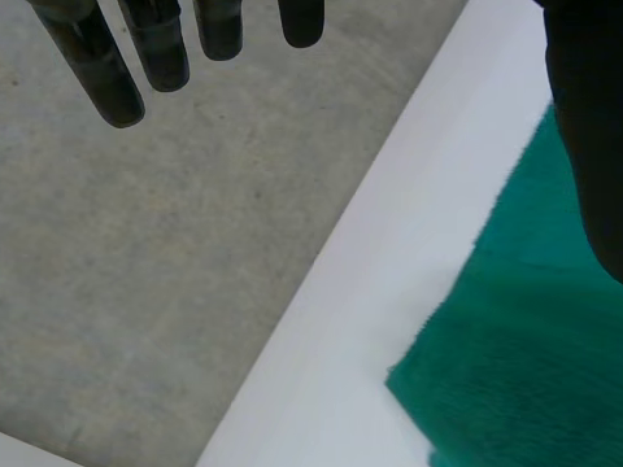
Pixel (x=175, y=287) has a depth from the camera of 58.7cm.
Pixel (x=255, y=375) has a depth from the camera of 58.7cm.
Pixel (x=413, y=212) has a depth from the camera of 46.2cm.
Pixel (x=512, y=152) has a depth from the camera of 37.0cm.
